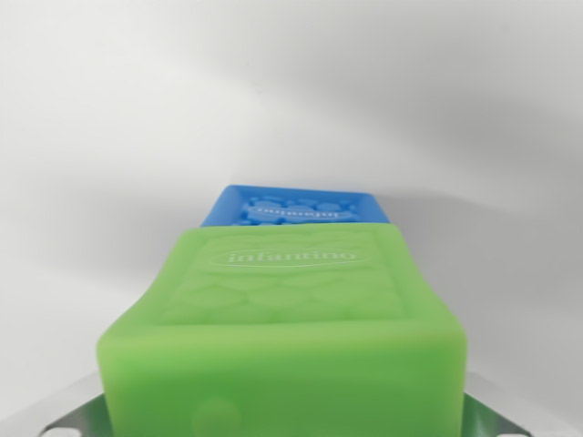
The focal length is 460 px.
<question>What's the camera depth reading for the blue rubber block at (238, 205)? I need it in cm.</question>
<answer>Close to 14.6 centimetres.</answer>
